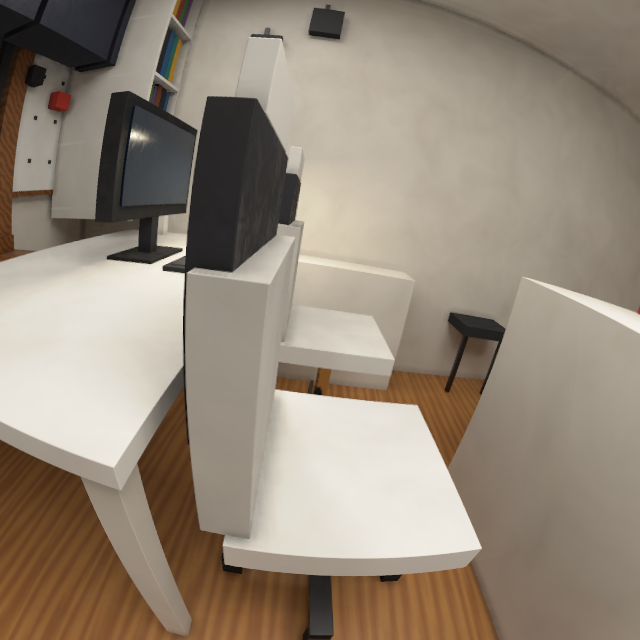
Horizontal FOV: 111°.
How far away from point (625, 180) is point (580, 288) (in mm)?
1134

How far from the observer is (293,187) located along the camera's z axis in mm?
989

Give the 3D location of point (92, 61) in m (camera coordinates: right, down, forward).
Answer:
(-1.246, -1.416, 1.090)

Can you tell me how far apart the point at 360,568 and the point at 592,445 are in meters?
0.614

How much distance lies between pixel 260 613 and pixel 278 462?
565 mm

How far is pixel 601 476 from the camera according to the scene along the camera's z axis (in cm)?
50.2

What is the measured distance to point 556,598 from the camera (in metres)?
0.463

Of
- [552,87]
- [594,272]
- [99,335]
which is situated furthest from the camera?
[594,272]

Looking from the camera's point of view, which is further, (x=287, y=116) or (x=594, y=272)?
(x=594, y=272)

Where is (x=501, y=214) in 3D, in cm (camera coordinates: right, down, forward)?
(125.1, -72.7, 195.1)

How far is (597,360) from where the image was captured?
603 mm

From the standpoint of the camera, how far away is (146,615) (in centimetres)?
55.5

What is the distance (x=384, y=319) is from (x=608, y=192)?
7.566 ft

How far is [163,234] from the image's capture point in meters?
1.772

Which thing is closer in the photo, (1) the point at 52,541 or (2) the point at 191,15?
(1) the point at 52,541

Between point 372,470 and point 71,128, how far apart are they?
2249 mm

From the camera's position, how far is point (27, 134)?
106.4 cm

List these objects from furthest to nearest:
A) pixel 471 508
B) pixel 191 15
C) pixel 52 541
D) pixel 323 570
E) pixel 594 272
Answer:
pixel 594 272, pixel 191 15, pixel 471 508, pixel 52 541, pixel 323 570

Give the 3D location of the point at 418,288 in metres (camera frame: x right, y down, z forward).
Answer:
(0.658, -0.210, 2.123)

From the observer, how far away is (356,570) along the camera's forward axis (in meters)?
0.432

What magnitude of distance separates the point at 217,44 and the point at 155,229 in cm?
146.3

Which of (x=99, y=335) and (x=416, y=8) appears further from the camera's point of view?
(x=416, y=8)

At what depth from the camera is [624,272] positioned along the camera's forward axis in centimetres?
209.0
